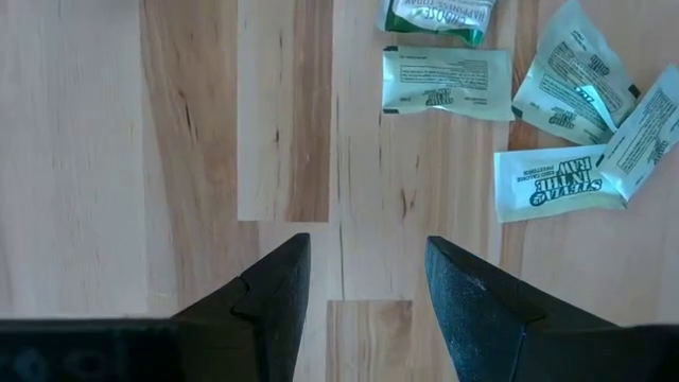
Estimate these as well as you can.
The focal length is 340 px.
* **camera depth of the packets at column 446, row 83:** 16.4 centimeters
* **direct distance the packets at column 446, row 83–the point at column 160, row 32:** 13.6 centimeters
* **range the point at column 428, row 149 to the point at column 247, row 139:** 8.8 centimeters
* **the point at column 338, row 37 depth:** 16.2 centimeters
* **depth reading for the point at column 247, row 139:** 16.4 centimeters
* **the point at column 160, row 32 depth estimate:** 15.7 centimeters
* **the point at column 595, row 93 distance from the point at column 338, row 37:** 12.8 centimeters
